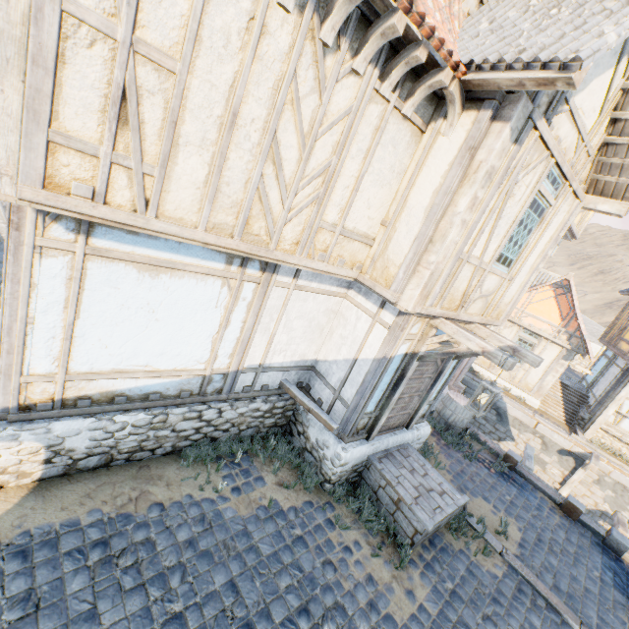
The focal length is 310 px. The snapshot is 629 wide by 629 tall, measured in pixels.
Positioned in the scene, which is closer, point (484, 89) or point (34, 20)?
point (34, 20)

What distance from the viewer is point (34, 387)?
401cm

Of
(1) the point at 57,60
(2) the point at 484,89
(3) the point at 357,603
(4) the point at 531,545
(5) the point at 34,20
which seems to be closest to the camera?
(5) the point at 34,20

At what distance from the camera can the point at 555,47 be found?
3303 millimetres

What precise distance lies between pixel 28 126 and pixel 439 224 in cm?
451

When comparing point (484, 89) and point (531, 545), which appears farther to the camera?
point (531, 545)

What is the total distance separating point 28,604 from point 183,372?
2931 mm

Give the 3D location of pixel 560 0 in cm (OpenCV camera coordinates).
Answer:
(335, -427, 428)

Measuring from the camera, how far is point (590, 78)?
4.76 metres

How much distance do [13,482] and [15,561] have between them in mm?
1049

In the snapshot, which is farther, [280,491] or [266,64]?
[280,491]

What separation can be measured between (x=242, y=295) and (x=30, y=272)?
253 centimetres

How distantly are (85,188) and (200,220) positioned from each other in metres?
1.06

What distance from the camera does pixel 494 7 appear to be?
5078mm

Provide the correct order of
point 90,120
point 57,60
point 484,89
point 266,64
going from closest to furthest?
1. point 57,60
2. point 90,120
3. point 266,64
4. point 484,89

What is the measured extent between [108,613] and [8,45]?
5.46 meters

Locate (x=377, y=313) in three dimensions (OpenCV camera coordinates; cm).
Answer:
(116, -3, 576)

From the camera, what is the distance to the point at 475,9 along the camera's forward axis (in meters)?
5.25

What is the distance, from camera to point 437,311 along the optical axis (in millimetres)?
5152

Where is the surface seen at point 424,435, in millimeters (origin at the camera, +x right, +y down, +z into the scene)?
(2760, 3057, 7922)

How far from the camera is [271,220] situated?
4008 millimetres

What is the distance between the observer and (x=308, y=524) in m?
5.45

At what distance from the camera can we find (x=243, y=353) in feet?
18.5
